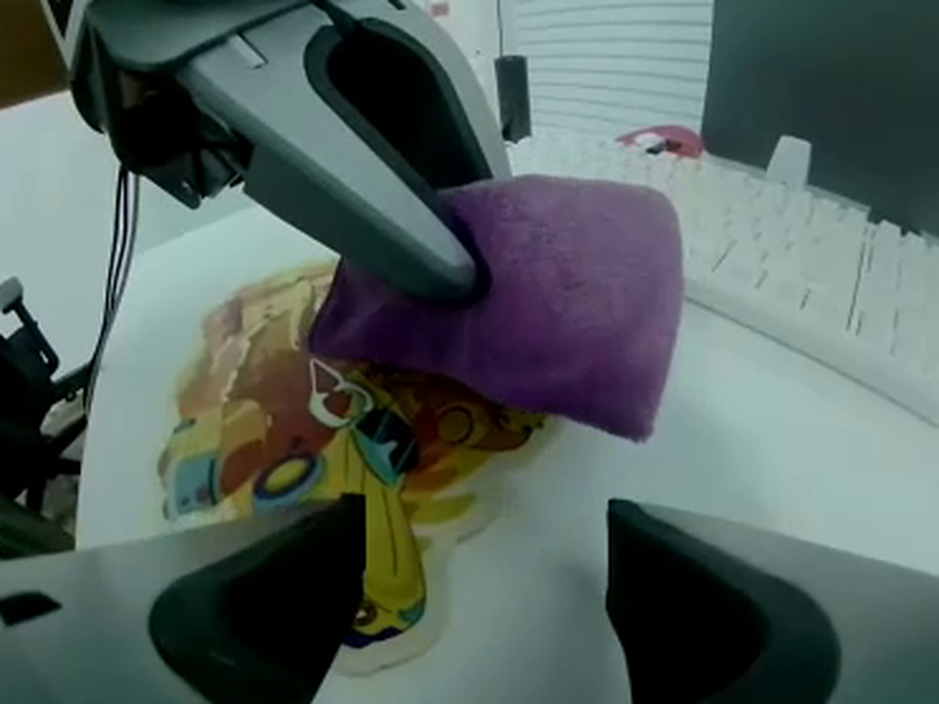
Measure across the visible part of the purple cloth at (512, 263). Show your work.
Real span ≈ 7.6 cm
Endpoints: (478, 395), (536, 175)
Span in the image = sqrt((536 - 478)^2 + (395 - 175)^2) = 228 px
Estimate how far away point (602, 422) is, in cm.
9.6
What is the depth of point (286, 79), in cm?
10.1
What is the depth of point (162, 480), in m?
0.129
